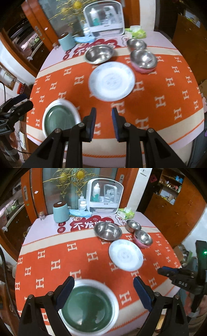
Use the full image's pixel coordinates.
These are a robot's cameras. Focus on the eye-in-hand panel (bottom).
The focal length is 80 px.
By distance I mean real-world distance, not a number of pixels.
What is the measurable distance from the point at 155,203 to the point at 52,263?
247.1cm

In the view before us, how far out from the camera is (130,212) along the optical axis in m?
0.583

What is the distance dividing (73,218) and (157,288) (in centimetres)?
68.7

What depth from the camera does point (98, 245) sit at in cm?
39.8

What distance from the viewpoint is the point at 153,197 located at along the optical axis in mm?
1401

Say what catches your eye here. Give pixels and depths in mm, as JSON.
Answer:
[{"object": "pink-sided steel bowl", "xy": [143, 239], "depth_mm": 433}, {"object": "teal canister", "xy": [60, 212], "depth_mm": 401}, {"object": "green tissue pack", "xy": [126, 213], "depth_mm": 552}, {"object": "small steel bowl", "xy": [133, 225], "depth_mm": 494}, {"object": "white plate", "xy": [126, 257], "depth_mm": 377}, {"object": "large steel bowl", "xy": [108, 231], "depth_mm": 456}]

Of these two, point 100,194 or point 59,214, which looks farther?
point 100,194

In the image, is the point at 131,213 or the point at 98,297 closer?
the point at 98,297

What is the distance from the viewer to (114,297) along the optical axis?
0.259 meters

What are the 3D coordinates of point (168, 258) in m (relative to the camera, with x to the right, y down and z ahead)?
(0.478, 0.025, 0.438)

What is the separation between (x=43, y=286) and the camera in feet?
0.794

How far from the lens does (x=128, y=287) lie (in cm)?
30.2

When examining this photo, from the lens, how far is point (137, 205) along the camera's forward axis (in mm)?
713

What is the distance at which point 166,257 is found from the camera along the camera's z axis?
0.444m

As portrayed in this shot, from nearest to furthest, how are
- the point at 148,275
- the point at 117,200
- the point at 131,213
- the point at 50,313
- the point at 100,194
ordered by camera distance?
the point at 50,313
the point at 148,275
the point at 100,194
the point at 117,200
the point at 131,213

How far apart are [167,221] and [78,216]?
6.425ft

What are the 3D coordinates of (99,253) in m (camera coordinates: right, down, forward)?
(-0.017, -0.010, 0.374)

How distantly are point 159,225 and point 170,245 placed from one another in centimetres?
59.4
